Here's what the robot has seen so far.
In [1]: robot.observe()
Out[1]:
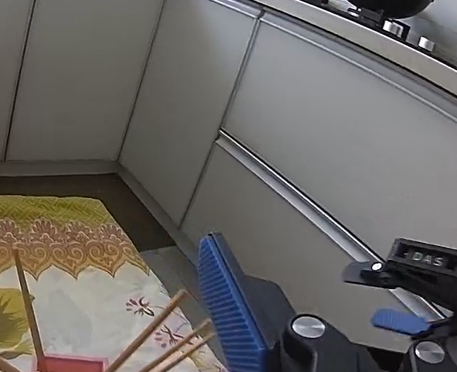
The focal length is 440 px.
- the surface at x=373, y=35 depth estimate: 773 mm.
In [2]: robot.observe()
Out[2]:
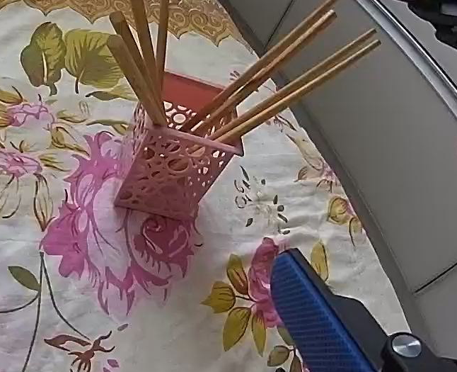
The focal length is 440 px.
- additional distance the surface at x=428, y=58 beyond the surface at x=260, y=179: 315 mm.
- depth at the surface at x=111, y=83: 450 mm.
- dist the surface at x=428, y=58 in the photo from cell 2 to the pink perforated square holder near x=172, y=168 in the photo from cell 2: 681 mm.
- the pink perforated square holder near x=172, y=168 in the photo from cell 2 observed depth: 335 mm.
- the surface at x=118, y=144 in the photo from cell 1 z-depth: 1438 mm.
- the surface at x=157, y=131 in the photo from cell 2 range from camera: 297 mm.
